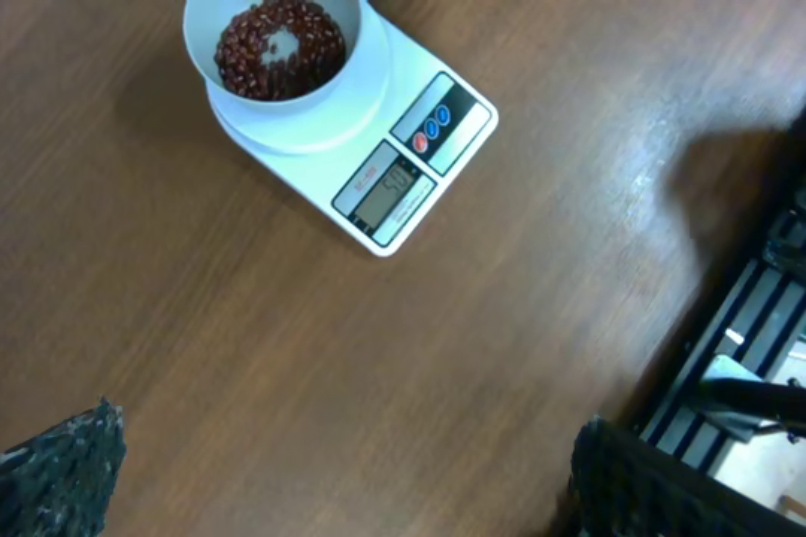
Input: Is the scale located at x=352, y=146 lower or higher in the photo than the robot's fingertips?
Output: higher
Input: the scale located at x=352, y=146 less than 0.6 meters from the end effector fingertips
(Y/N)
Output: Y
